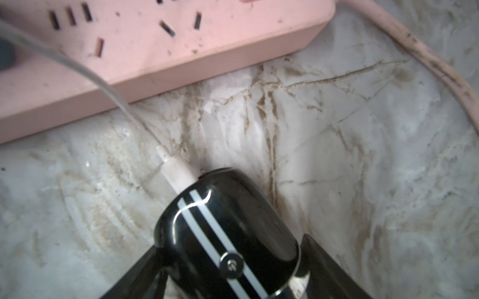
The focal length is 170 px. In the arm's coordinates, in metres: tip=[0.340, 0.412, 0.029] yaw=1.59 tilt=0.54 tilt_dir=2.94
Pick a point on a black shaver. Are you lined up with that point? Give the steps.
Black shaver: pixel (227, 249)
Going straight down, the gripper lands at: (236, 243)
Error right in the image ~ -0.008 m
Error up in the image ~ 0.011 m, ignoring height (the point only appears below the landing spot because of the viewpoint)
Image right, in the arm's axes = (cos(yaw), sin(yaw)) = (cos(1.59), sin(1.59)) = (-0.019, 1.000)
Image up, in the arm's axes = (-sin(yaw), cos(yaw)) = (-1.000, -0.019)
Move = error right * image right + error up * image up = -0.008 * (-0.019, 1.000) + 0.011 * (-1.000, -0.019) = (-0.011, -0.008) m
Goal = tip + move = (0.340, 0.412) + (-0.011, -0.008) = (0.329, 0.404) m
Distance to move = sqrt((-0.011)**2 + (-0.008)**2) = 0.014 m
Lined up (within 0.02 m)? 0.014 < 0.02, so yes
